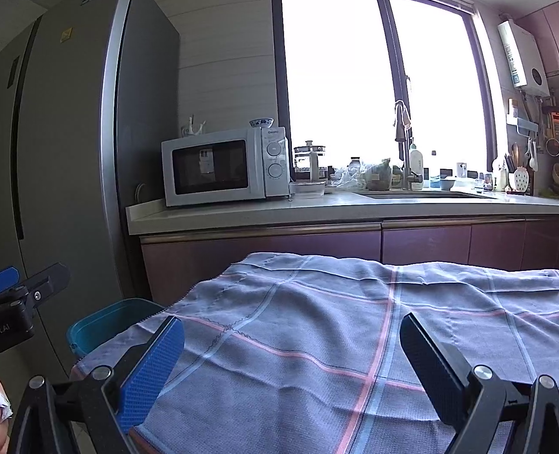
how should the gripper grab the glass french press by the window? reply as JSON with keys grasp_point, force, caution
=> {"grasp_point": "handle", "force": "gentle", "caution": "keep it upright and don't squeeze or knock the glass"}
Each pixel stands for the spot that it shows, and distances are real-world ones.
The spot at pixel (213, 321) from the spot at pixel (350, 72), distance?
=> 145.5 centimeters
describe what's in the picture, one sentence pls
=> A kitchen seen from a low angle, with gripper fingers in front of a cloth-covered surface, a tall grey fridge on the left, and a counter behind holding a white microwave and a sink under a bright window.
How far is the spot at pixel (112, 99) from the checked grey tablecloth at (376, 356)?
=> 88.5 centimeters
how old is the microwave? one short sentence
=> Can't tell its age from the photo.
